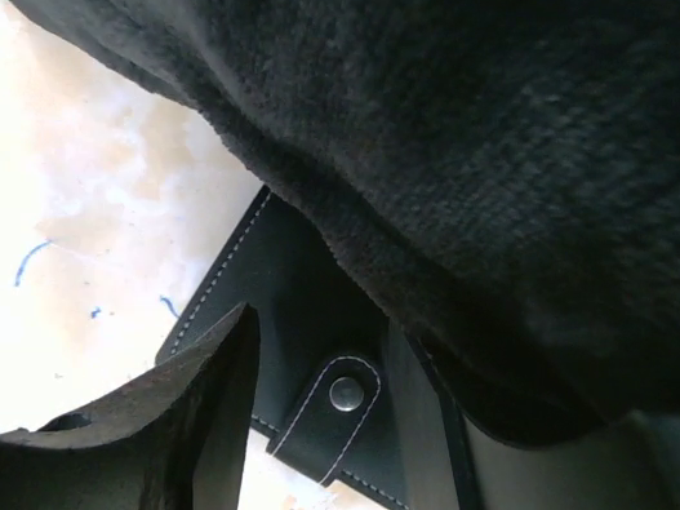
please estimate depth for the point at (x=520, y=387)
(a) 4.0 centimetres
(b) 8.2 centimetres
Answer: b
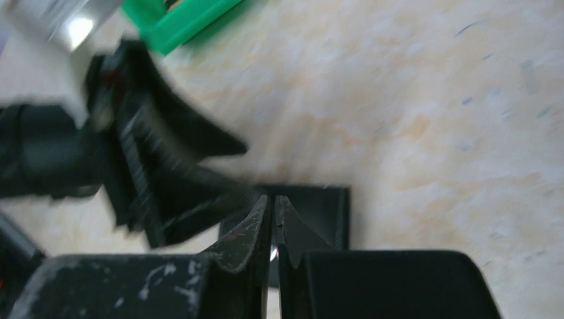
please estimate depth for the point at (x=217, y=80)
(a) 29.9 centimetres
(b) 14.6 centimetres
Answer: a
